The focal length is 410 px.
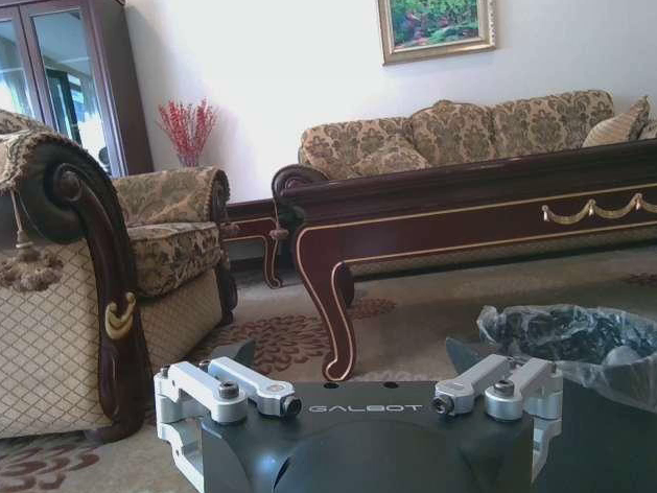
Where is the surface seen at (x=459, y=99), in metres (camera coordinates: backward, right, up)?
(-2.965, 0.940, 1.056)

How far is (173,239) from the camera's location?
1150 millimetres

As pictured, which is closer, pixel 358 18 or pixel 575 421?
pixel 575 421

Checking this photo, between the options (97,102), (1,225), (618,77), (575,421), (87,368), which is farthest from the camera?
(618,77)

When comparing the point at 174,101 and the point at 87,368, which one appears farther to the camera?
the point at 174,101

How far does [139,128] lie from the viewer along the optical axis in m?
2.95

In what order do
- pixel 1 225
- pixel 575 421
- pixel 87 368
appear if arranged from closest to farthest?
pixel 575 421, pixel 1 225, pixel 87 368

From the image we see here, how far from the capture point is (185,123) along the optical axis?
9.425 ft

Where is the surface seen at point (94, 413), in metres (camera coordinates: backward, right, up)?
(-0.859, -0.492, -0.351)

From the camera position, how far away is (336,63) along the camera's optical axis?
2.96 meters

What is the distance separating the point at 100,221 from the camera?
89.8 centimetres

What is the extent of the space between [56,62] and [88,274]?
252.8 centimetres

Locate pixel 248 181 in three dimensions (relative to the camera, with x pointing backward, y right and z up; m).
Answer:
(-3.101, -0.601, 0.488)

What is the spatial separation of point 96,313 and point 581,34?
342.9cm

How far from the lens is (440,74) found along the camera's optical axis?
294.9cm

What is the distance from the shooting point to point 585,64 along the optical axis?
2894mm

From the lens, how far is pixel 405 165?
2458 millimetres

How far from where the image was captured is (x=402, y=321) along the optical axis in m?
1.49

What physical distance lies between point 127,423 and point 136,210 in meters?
0.93

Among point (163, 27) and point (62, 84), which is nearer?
point (62, 84)

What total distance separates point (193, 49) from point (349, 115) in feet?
4.01

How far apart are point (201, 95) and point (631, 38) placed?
3066 mm

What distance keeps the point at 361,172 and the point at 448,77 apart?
1.10m
